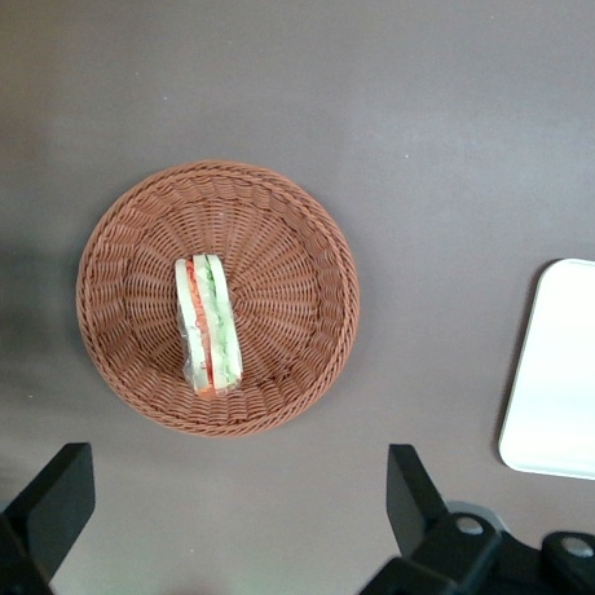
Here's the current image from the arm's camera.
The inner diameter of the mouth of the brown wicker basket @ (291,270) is 27.3 centimetres.
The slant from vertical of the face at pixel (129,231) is 35 degrees.
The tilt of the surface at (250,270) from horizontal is 3 degrees.
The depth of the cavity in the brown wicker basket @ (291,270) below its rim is 4.2 centimetres.
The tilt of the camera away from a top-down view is 12 degrees.
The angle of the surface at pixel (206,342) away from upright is 67 degrees.
